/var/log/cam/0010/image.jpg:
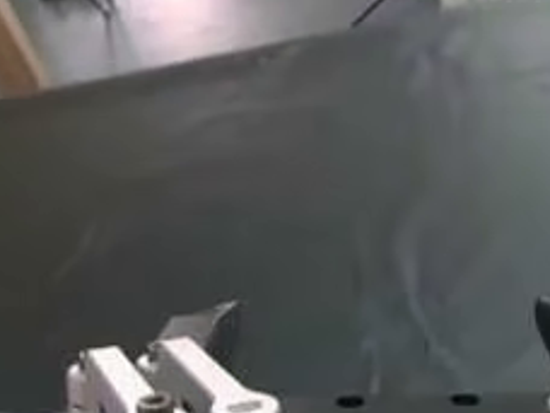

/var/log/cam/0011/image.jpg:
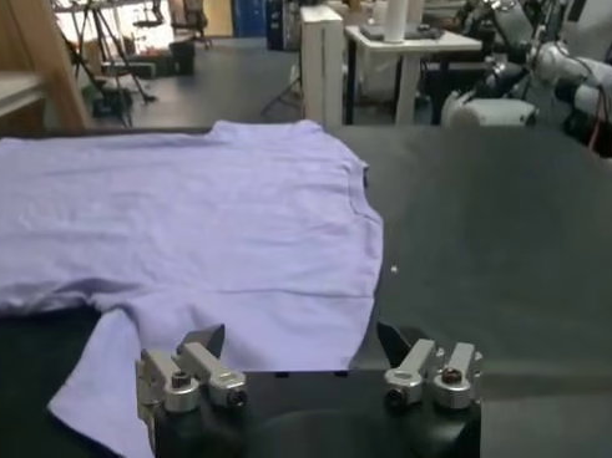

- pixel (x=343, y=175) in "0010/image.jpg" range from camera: 51 cm.
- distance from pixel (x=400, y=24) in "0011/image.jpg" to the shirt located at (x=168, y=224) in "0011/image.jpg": 119 cm.
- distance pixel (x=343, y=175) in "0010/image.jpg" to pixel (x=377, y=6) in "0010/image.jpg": 225 cm.
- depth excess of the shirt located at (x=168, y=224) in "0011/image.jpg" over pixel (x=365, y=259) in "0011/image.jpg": 6 cm.
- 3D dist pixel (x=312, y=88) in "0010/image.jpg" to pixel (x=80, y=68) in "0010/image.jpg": 261 cm.
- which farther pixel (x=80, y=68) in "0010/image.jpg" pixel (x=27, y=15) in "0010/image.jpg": Pixel (x=27, y=15) in "0010/image.jpg".
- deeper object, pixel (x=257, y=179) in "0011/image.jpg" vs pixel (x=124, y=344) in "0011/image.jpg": Pixel (x=257, y=179) in "0011/image.jpg".
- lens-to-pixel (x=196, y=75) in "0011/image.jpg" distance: 479 cm.
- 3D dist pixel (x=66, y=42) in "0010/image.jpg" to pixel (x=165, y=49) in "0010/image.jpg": 60 cm.
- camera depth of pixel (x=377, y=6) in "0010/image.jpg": 263 cm.
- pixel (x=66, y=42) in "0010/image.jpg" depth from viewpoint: 335 cm.
